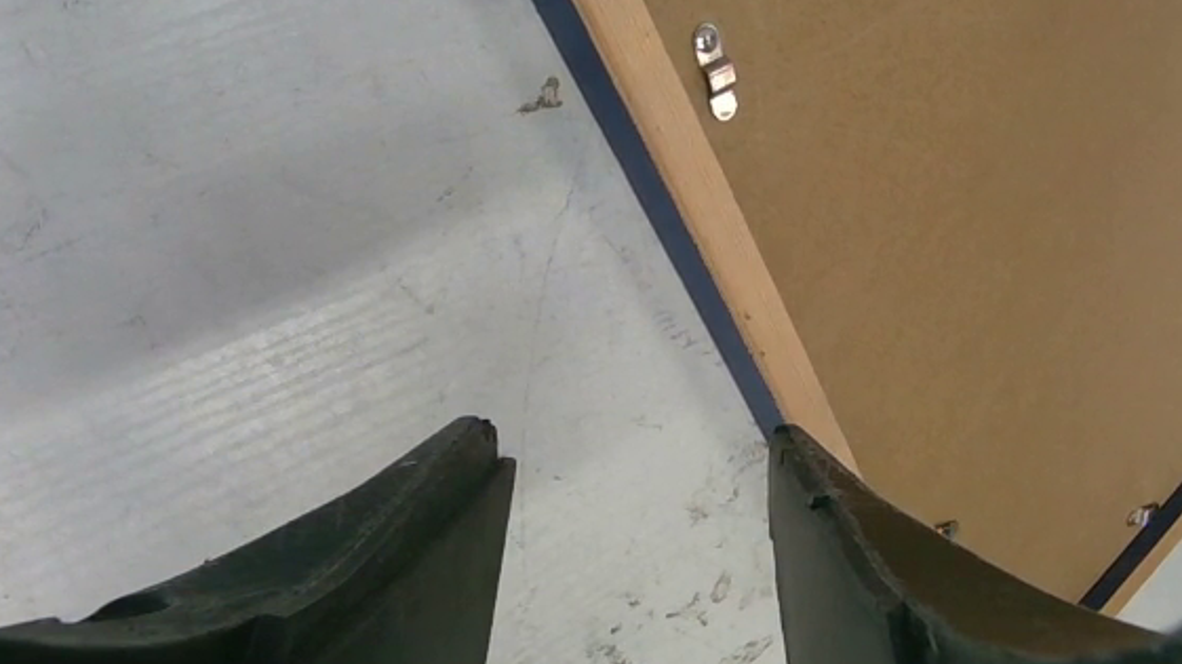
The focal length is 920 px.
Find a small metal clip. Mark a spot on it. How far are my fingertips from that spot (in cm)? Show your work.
Where the fingertips would meet: at (631, 440), depth ~ 14.9 cm
Small metal clip: at (708, 45), depth ~ 21.2 cm
Forward = object depth - fingertip depth = 21.2 - 14.9 = 6.3 cm
Right of the fingertips ~ 1.6 cm
Down from the fingertips ~ -8.4 cm
Straight-line distance = sqrt(forward**2 + right**2 + down**2) = sqrt(6.3**2 + 1.6**2 + (-8.4)**2) = 10.6 cm
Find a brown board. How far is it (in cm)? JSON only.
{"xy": [1037, 224], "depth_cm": 30.0}
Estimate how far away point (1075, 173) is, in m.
0.30
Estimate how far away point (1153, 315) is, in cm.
36.3
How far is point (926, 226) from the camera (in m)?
0.27
